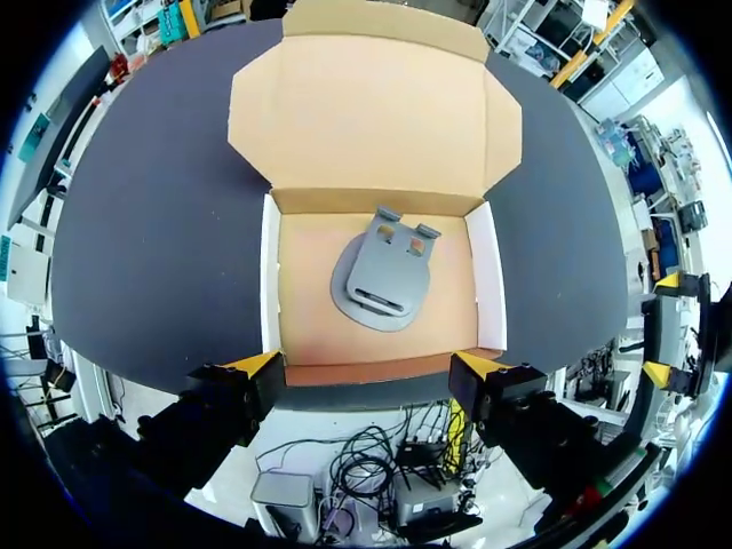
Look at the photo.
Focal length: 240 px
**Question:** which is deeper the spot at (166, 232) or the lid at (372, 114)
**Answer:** The spot at (166, 232).

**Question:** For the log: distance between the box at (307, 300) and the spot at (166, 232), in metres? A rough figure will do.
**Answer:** 0.17 m.

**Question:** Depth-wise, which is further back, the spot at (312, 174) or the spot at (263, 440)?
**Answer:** The spot at (263, 440).

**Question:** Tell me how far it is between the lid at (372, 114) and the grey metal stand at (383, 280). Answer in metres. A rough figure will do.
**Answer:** 0.13 m.

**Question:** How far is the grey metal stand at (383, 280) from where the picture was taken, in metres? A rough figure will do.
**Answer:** 0.19 m.

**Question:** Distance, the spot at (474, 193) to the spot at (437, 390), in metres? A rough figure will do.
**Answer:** 0.19 m.

